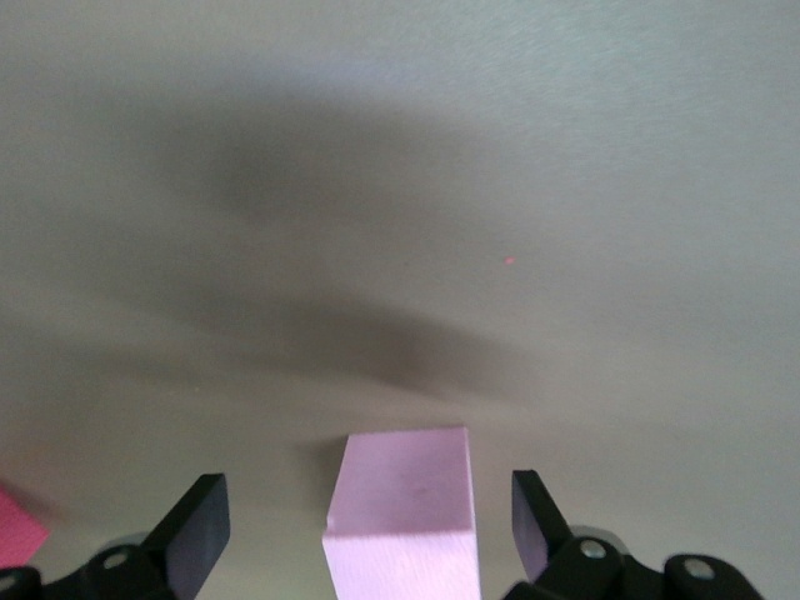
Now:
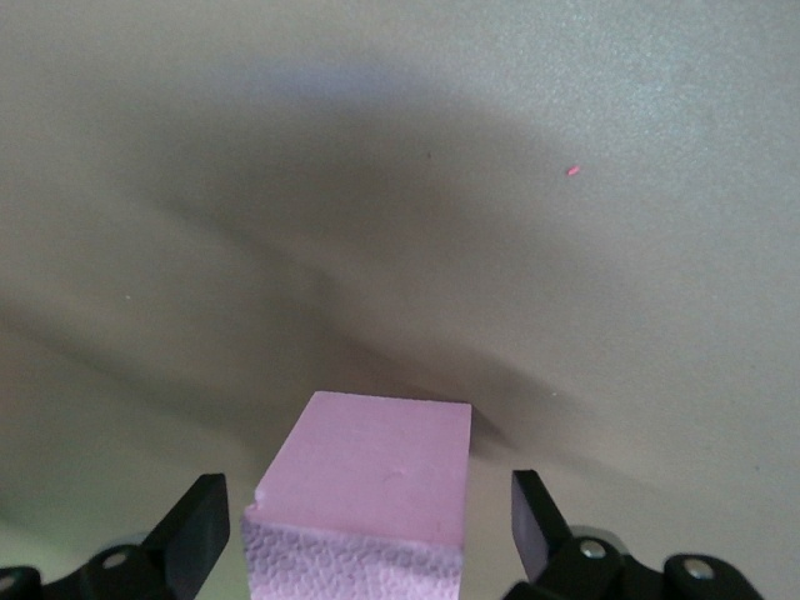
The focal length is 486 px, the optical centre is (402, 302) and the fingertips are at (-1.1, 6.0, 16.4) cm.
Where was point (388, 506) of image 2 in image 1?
[418, 514]
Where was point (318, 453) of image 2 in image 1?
[363, 483]
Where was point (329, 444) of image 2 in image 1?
[372, 477]
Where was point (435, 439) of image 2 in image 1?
[445, 459]
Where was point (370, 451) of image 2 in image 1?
[403, 478]
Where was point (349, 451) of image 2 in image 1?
[388, 480]
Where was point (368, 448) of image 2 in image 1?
[400, 475]
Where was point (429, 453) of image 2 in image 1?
[443, 471]
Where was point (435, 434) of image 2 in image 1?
[444, 455]
